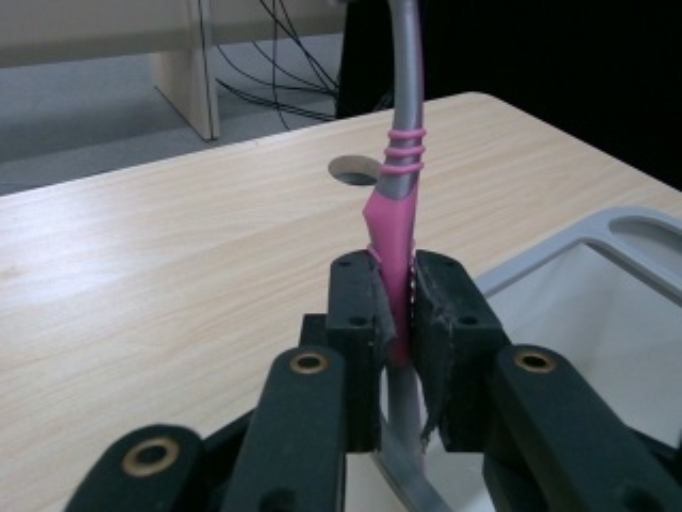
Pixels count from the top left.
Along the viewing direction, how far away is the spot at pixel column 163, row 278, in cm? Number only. 27.8
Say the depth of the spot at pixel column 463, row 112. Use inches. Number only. 20.0
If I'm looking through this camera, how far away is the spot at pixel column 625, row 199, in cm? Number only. 39.9
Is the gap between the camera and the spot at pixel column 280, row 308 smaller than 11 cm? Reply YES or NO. NO
